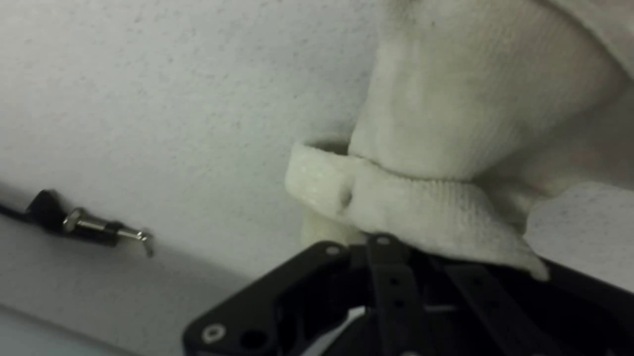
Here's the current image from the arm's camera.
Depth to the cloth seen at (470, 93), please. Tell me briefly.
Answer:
The cloth seen at (470, 93) sits about 13.9 cm away.
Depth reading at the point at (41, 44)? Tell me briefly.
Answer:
I'd say 25.8 cm.
